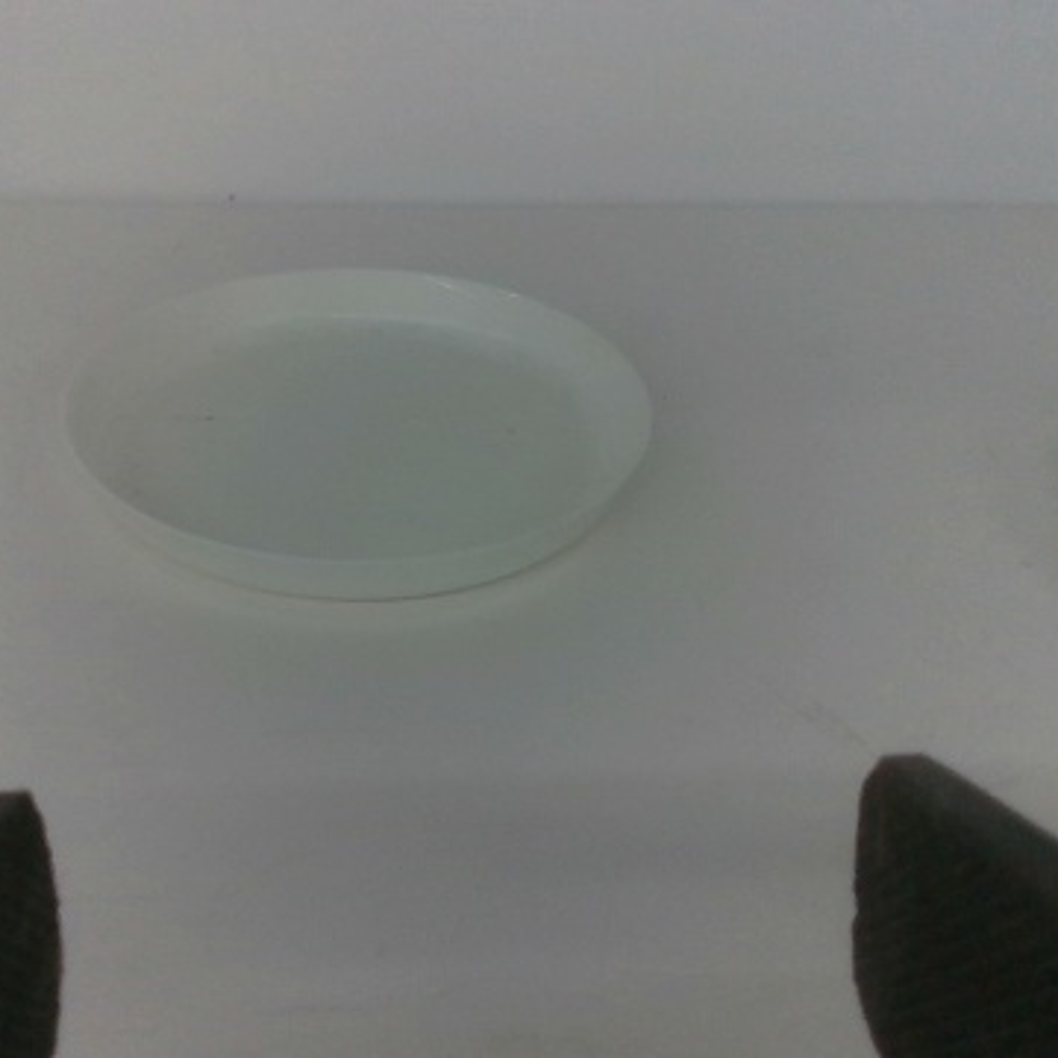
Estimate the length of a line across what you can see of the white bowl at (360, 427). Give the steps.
Actual size ≈ 18.2 cm
Edges: (72, 434), (650, 434)
Size in pixels = 650 - 72 = 578 px
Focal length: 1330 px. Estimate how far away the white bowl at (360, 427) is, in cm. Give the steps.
Distance = focal length * actual size / size in pixels = 1330 * 18.2 / 578 = 41.9 cm
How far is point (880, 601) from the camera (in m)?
0.375
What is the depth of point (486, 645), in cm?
35.5
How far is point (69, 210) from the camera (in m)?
0.599
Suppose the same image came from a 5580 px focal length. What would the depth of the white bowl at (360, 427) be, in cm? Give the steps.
Distance = focal length * actual size / size in pixels = 5580 * 18.2 / 578 = 175.7 cm
